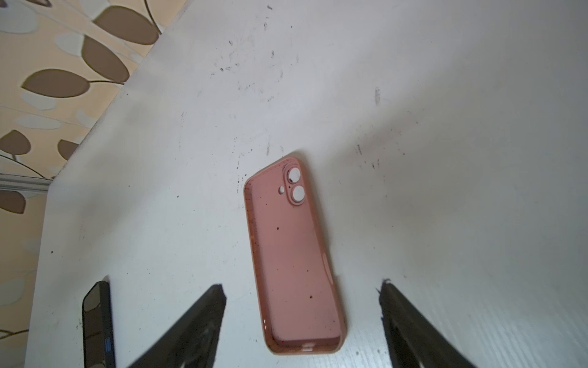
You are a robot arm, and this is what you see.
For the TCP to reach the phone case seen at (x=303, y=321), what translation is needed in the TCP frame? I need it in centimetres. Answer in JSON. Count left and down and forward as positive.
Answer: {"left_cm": -0.3, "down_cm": 9.0, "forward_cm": 4.3}
